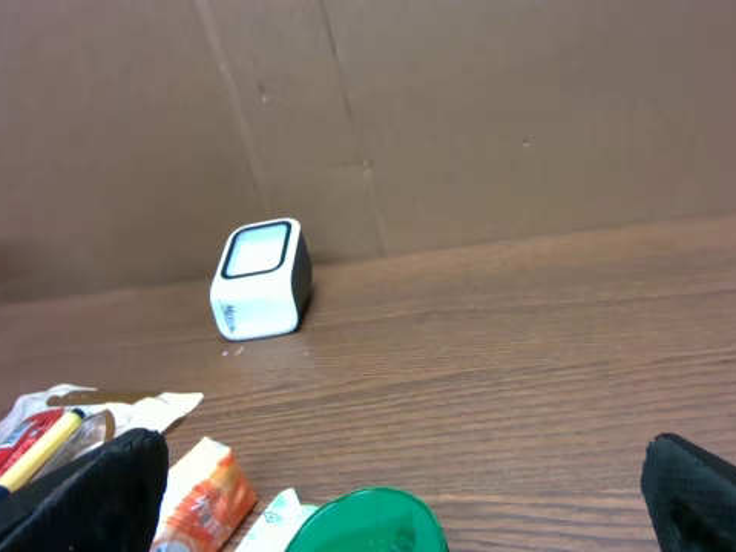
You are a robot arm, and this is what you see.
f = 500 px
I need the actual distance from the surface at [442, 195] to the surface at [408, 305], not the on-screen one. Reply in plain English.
The actual distance between the surface at [442, 195] and the surface at [408, 305] is close to 16.0 centimetres.
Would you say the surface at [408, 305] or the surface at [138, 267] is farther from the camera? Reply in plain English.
Between the surface at [408, 305] and the surface at [138, 267], the greater distance from the camera belongs to the surface at [138, 267].
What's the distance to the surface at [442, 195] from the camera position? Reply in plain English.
The camera sees the surface at [442, 195] at a depth of 60.1 centimetres.
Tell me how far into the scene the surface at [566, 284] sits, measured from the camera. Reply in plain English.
The distance from the camera to the surface at [566, 284] is 47.8 centimetres.
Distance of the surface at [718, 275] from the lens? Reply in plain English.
The distance from the camera to the surface at [718, 275] is 42.5 centimetres.
